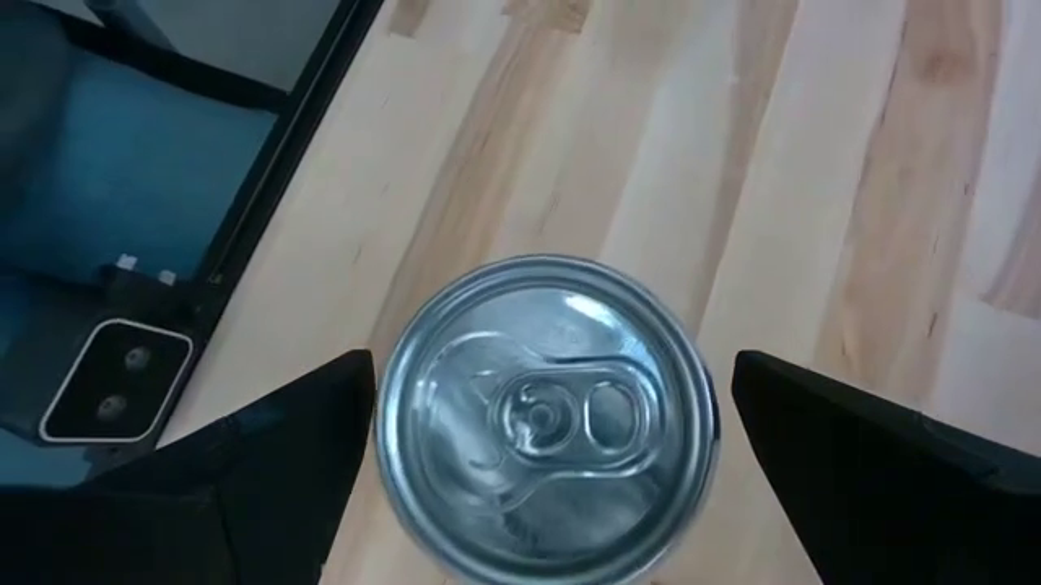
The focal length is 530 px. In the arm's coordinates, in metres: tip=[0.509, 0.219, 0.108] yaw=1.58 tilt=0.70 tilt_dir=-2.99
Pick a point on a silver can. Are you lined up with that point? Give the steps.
Silver can: pixel (547, 415)
Going straight down, the gripper lands at: (568, 379)
Error right in the image ≈ -0.003 m
Error up in the image ≈ -0.009 m
Image right, in the arm's axes = (cos(yaw), sin(yaw)) = (cos(1.58), sin(1.58)) = (-0.009, 1.000)
Image up, in the arm's axes = (-sin(yaw), cos(yaw)) = (-1.000, -0.009)
Move = error right · image right + error up · image up = -0.003 · (-0.009, 1.000) + (-0.009) · (-1.000, -0.009) = (0.009, -0.003) m
Target = tip + move = (0.509, 0.219) + (0.009, -0.003) = (0.518, 0.216) m
Distance to move = √(0.009² + (-0.003)²) = 0.009 m
Lined up (within 0.02 m)? 0.009 < 0.02, so yes
